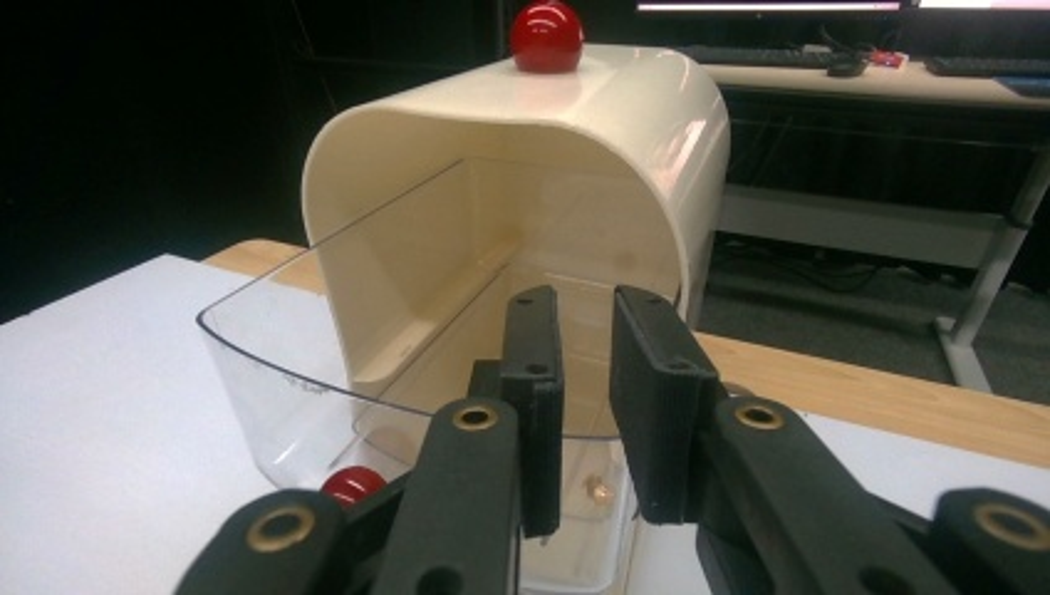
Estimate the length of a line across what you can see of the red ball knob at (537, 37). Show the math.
Physical span ≈ 2.5 cm
Opposite edges: (511, 37), (583, 37)
Span in the image = 583 - 511 = 72 px
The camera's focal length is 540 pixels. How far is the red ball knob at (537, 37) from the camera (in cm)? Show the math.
Distance = focal length · physical span / span in the image = 540 · 2.5 / 72 = 18.8 cm
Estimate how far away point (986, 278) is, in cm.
133.7
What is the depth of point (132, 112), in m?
1.127
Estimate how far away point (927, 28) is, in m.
1.208
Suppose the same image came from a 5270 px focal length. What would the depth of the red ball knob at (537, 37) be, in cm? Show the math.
Distance = focal length · physical span / span in the image = 5270 · 2.5 / 72 = 183.0 cm
